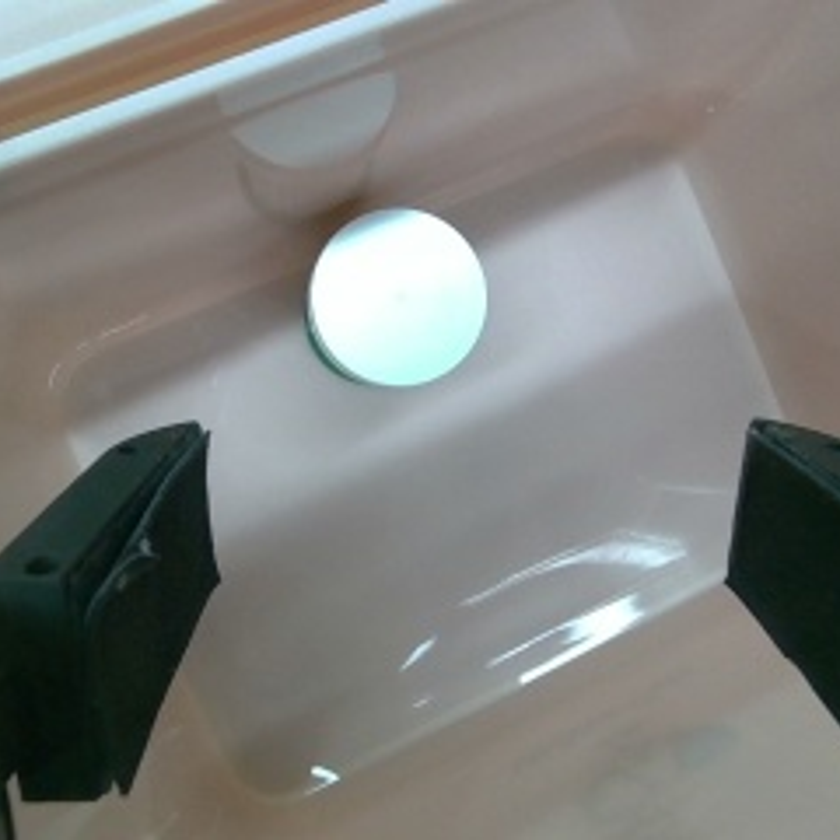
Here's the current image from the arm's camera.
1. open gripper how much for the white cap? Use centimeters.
4.0
